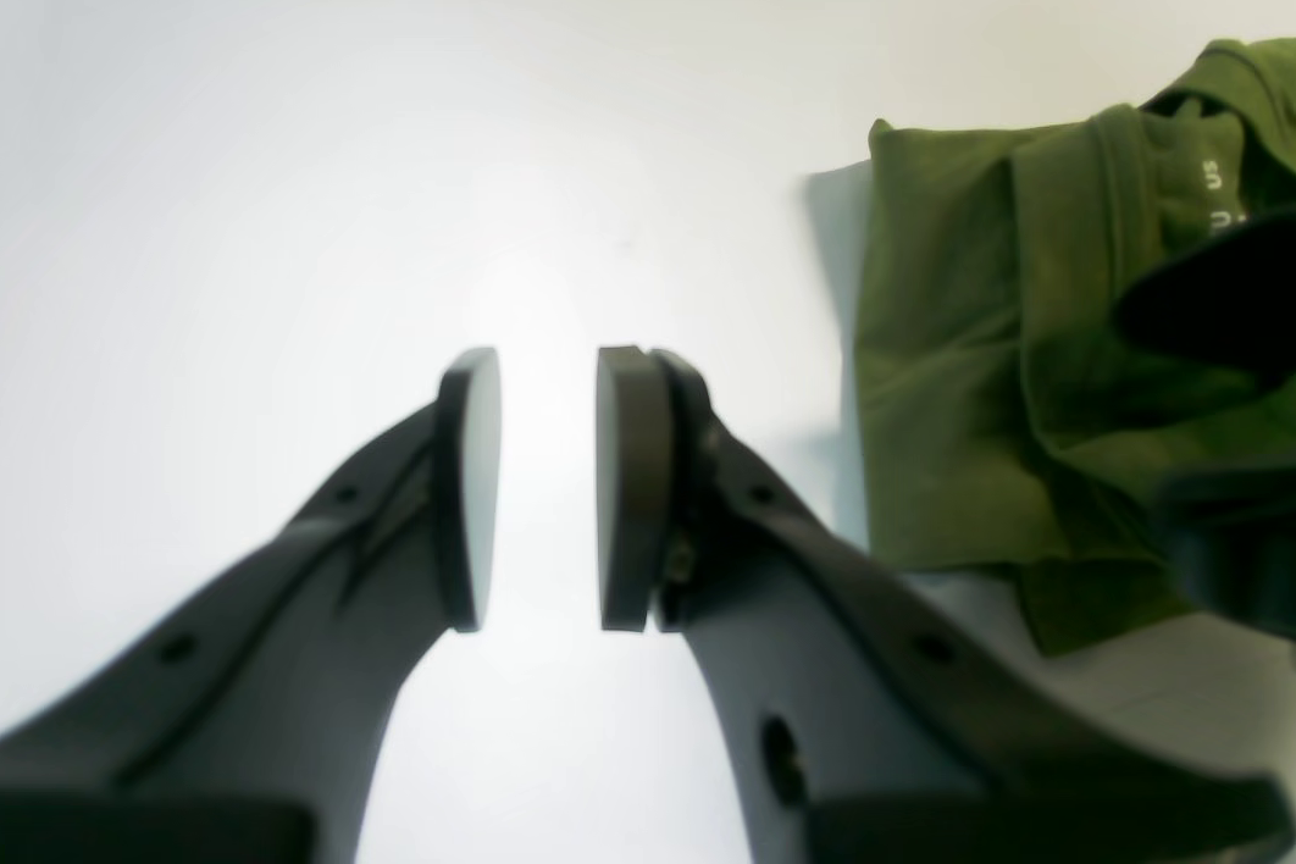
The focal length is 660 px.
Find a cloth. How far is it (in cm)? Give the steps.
Location: (1031, 422)
Endpoints: (1093, 117), (1093, 642)
Span in pixels = 642 - 117 = 525 px
Physical span ≈ 15.1 cm
Distance = focal length × physical span / span in pixels = 660 × 15.1 / 525 = 19.0 cm
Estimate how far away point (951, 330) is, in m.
0.21
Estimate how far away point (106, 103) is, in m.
0.33
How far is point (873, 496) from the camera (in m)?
0.21
